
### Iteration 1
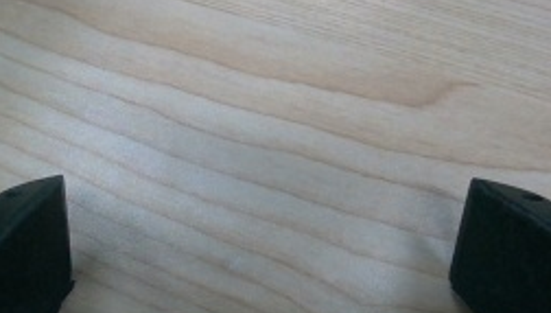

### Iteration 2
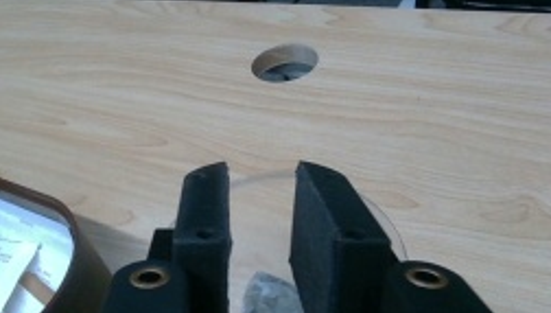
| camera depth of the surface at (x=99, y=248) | 258 mm |
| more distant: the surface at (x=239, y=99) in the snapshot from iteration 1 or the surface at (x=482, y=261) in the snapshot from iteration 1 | the surface at (x=239, y=99) in the snapshot from iteration 1 |
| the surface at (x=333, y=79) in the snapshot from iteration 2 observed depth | 339 mm |
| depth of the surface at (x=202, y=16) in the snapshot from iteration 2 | 443 mm |
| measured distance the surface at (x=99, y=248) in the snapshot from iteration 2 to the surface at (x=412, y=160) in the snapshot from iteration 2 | 182 mm |
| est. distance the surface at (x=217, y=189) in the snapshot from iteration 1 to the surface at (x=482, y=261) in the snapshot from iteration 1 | 55 mm |
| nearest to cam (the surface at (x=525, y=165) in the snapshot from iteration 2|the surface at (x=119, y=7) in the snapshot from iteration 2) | the surface at (x=525, y=165) in the snapshot from iteration 2 |
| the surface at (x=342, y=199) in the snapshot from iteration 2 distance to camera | 91 mm |
